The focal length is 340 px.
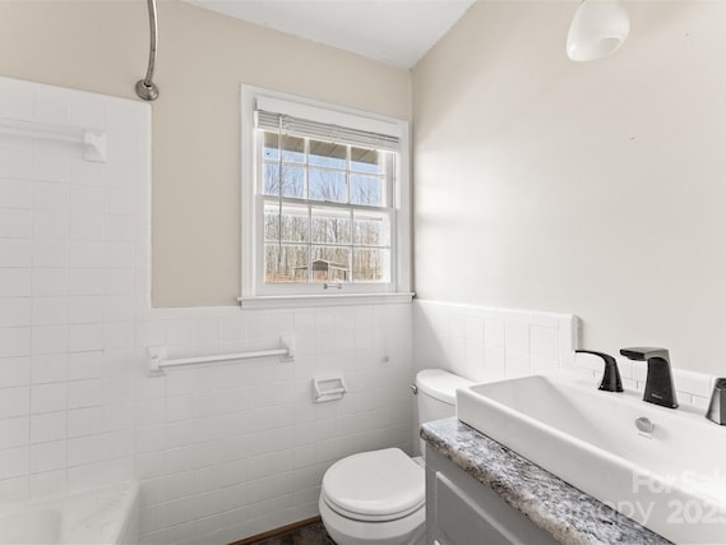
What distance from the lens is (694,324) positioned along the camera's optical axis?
901mm

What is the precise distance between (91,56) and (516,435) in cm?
203

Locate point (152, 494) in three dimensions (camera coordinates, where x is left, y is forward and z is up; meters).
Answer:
(0.90, 1.45, -0.95)

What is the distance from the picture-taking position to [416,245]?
6.68ft

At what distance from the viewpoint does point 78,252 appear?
1.35 m

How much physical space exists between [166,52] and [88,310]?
1175mm

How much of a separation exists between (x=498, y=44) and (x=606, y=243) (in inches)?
39.3

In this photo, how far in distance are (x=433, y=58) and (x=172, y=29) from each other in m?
1.30

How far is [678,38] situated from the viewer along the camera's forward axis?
0.93 meters

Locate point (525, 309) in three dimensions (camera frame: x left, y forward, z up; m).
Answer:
(-0.63, 1.35, -0.15)

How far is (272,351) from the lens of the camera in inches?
64.7

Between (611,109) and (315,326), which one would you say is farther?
(315,326)

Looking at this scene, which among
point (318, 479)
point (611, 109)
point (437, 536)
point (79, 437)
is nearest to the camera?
point (437, 536)

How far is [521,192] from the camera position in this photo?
4.51ft

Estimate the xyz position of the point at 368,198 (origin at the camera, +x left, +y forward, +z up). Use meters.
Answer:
(-0.03, 2.01, 0.43)

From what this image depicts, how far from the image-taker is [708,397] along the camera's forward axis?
865 mm

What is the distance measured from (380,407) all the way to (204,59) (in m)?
1.99

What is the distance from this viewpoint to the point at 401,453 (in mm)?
1616

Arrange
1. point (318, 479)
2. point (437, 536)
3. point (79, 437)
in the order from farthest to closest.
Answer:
point (318, 479) > point (79, 437) > point (437, 536)

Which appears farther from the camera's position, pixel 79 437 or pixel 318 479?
pixel 318 479

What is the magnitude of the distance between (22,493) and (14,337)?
59 centimetres

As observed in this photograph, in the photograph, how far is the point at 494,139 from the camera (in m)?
1.50

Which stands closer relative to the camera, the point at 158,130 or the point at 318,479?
the point at 158,130
